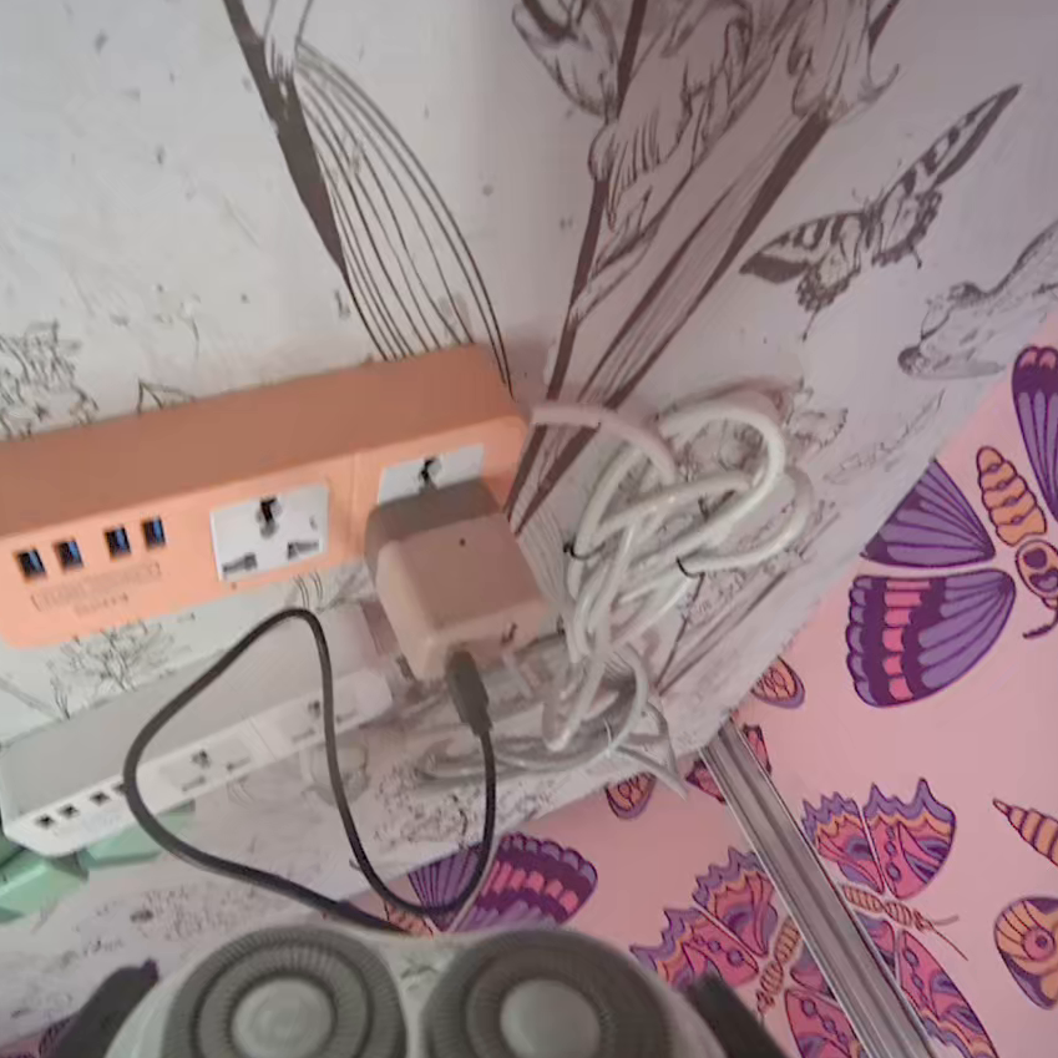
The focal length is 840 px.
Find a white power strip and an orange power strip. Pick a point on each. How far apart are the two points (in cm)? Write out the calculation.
White power strip: at (254, 720), depth: about 33.2 cm
Orange power strip: at (130, 517), depth: about 21.8 cm
Difference in the image plane: about 7.2 cm
Depth difference = 33.2 - 21.8 = 11.4 cm
Straight-line distance = sqrt(difference in the image plane^2 + depth difference^2) = sqrt(7.2^2 + 11.4^2) = 13.5 cm
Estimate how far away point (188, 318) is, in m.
0.216
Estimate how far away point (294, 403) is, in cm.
23.9
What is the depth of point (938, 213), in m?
0.306
